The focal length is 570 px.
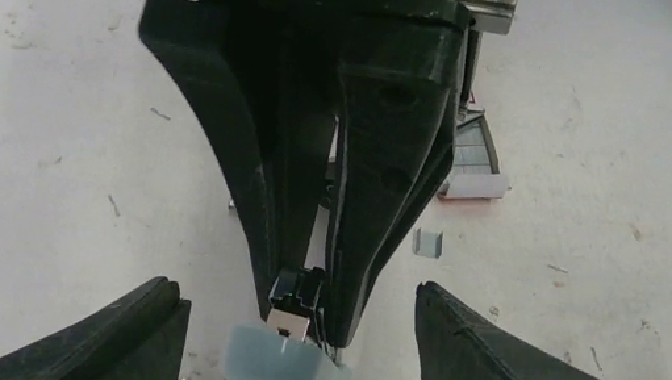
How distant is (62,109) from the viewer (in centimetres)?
30.6

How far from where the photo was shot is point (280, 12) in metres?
0.130

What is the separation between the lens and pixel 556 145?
14.09 inches

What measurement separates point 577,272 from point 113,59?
289 mm

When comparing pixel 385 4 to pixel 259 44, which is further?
pixel 259 44

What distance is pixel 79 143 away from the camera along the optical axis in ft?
0.978

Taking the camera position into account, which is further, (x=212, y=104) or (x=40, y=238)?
(x=40, y=238)

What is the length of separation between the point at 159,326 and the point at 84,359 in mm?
36

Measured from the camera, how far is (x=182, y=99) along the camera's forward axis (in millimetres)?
323

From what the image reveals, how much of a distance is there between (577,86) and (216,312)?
0.277m

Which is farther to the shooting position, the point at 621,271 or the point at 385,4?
the point at 621,271

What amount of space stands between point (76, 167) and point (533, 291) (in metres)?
0.250

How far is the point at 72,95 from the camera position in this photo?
0.312 metres

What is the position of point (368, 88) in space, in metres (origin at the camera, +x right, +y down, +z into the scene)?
(0.007, -0.021, 0.120)

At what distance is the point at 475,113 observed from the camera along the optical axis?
0.340 meters

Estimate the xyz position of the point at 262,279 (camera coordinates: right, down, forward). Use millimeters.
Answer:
(-24, 29, 185)

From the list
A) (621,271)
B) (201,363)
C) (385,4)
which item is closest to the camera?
(385,4)

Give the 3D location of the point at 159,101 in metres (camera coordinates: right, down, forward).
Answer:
(-0.099, -0.049, 0.320)

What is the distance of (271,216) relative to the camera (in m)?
0.170

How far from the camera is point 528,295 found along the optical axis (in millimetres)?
306

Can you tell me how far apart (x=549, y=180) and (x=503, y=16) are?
0.245 meters

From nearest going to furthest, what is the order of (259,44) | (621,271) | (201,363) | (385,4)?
(385,4) < (259,44) < (201,363) < (621,271)

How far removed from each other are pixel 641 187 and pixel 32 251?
0.346 metres
